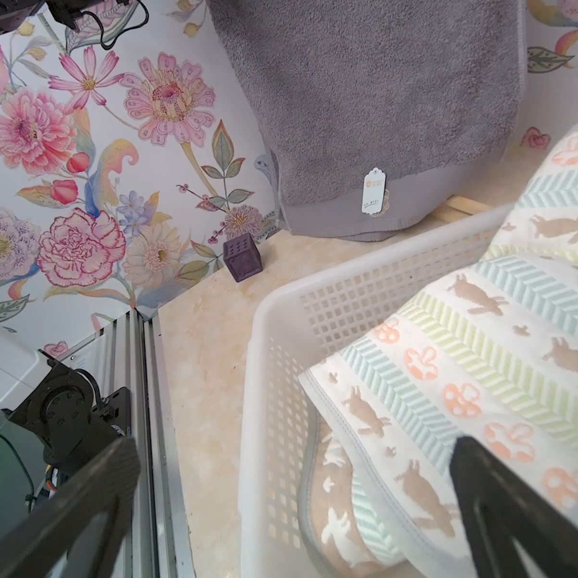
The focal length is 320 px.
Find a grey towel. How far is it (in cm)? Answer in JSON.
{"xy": [388, 85], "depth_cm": 45.2}
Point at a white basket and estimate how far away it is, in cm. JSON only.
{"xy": [324, 309], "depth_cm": 36.4}
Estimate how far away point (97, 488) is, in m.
0.08
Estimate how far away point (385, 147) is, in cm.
49.5
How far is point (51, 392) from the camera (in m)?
0.34
